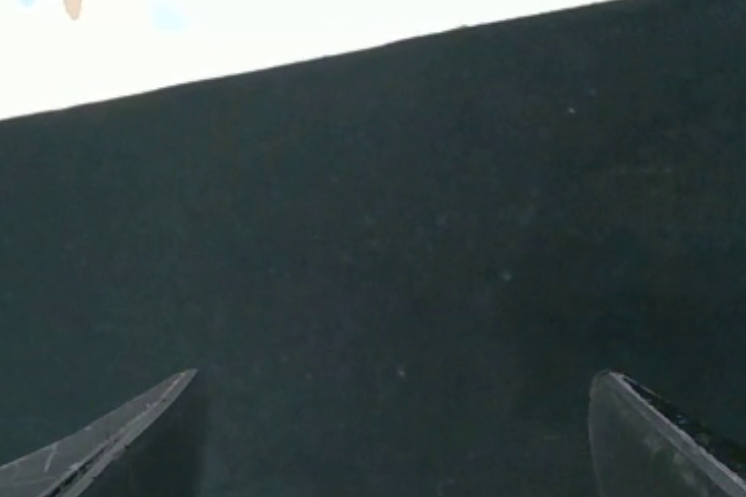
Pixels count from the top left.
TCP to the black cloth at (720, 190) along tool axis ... 2.2 in
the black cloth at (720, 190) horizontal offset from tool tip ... 2.9 in right
